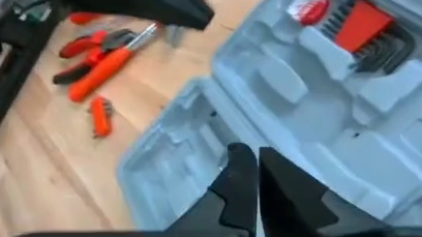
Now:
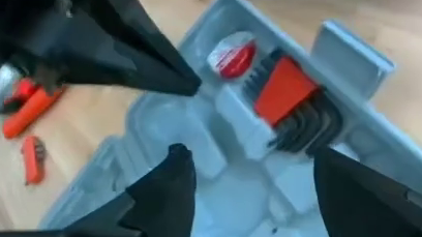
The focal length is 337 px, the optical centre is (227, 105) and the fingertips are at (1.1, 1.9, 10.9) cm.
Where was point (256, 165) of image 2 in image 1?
[336, 86]
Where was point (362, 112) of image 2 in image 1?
out of view
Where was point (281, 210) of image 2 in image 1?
[365, 116]
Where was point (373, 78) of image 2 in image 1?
out of view
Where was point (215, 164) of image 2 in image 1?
[298, 90]
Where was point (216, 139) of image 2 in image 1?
[297, 72]
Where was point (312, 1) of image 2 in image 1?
out of view
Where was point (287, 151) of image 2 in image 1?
[366, 71]
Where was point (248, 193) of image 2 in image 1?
[329, 110]
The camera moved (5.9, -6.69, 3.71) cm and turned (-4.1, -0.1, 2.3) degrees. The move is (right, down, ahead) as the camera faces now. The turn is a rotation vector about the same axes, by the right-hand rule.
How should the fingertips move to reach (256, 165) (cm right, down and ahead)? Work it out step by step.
Same point in image 1: (336, 86)
Lens distortion: small
Without the rotation = (336, 86) rotated by (4.1, 0.1, -2.3) degrees = (336, 57)
Disparity in y = 57 - 165 = -108 px
Pixels from centre = 57 - 105 = -48 px
Depth = (focal length × move down - pixels from centre × move ahead) / disparity = (337 × (-6.69) - (-48) × 3.71) / (-108) = (-2254.53 - (-178.08)) / (-108) = -2076.45 / (-108) = 19.2 cm
Right of the camera = (x - centre x) × depth / focal length = (256 - 227) × 19.2 / 337 = 1.7 cm
Down from the camera = (y - centre y) × depth / focal length = (165 - 105) × 19.2 / 337 = 3.4 cm
Offset = (right, down, depth) - fingertips = (1.7, 3.4, 19.2) - (1.1, 1.9, 10.9) = (0.6, 1.5, 8.3) cm
Between the fingers? no
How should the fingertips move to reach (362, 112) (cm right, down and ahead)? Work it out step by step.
Same point in image 1: out of view, so can't triangulate
Estimated depth ≈ 15.9 cm
Right of the camera = (x - centre x) × depth / focal length = (362 - 227) × 15.9 / 337 = 6.4 cm
Down from the camera = (y - centre y) × depth / focal length = (112 - 105) × 15.9 / 337 = 0.3 cm
Offset = (right, down, depth) - fingertips = (6.4, 0.3, 15.9) - (1.1, 1.9, 10.9) = (5.3, -1.6, 5.0) cm
Between the fingers? no
